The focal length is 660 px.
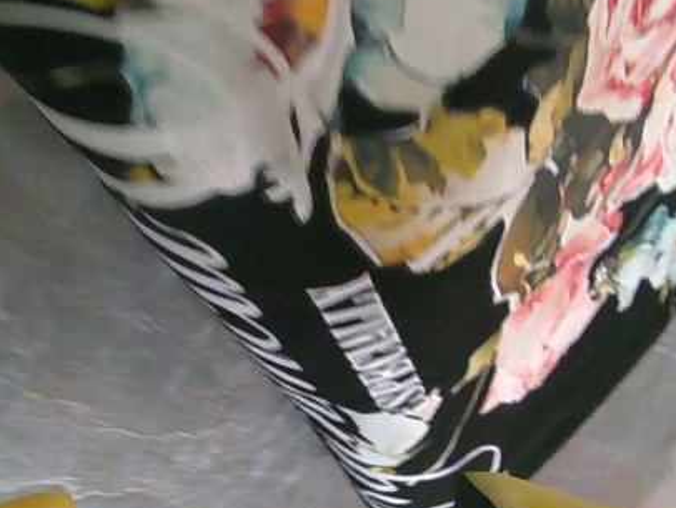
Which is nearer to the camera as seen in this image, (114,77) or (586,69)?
(114,77)

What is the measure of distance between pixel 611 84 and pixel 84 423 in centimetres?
12.9

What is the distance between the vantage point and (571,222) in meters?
0.15

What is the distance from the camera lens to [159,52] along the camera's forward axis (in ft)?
0.26

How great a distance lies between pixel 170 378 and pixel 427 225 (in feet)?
0.24

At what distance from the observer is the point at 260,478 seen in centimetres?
19.5

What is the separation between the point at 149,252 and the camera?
0.422 ft

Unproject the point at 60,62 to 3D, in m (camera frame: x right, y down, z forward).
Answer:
(-0.034, -0.023, 0.077)

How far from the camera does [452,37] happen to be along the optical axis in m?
0.10

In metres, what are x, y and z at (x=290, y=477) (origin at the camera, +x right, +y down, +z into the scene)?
(-0.015, 0.071, 0.205)

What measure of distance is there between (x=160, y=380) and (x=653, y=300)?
0.15 meters

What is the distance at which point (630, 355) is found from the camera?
0.741 feet

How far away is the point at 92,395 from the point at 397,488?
84mm

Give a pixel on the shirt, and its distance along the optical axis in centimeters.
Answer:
(432, 202), 11.1 centimeters

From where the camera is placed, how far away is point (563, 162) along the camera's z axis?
13.4 cm

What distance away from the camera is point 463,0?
9.5cm

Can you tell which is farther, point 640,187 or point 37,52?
point 640,187

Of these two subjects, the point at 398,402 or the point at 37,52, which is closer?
the point at 37,52
